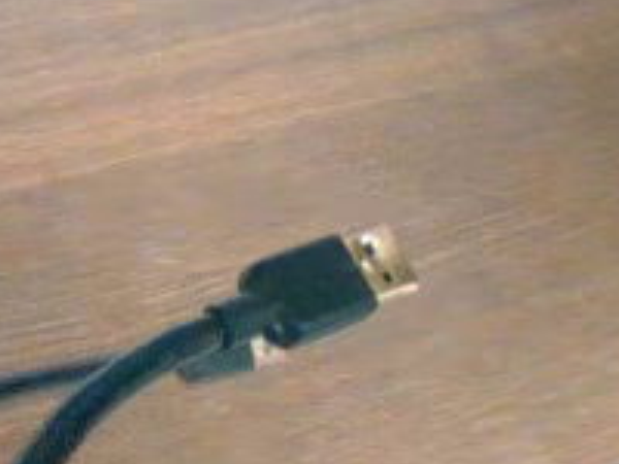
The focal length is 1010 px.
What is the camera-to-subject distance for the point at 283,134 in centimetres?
51.3

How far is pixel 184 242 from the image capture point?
468 millimetres

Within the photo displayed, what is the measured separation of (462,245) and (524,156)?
73 mm

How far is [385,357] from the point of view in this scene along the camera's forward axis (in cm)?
45.2

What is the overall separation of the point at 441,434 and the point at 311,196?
13.3cm

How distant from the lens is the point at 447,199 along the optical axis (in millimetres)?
508

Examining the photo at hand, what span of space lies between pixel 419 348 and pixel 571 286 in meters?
0.091

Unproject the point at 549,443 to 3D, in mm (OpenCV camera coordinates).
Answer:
(108, 96, 440)

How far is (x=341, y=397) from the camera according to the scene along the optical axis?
43.7cm

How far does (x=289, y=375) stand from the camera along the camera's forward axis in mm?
438

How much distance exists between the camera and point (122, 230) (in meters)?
0.466

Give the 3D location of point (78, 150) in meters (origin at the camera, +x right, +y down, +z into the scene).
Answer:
(-0.101, -0.036, 0.485)

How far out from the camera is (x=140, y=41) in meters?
0.528

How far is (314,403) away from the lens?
1.423 ft

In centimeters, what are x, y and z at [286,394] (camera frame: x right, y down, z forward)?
(-0.9, 7.0, 43.3)

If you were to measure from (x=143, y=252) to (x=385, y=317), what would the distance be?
0.110 m

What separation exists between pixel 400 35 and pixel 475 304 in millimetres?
170
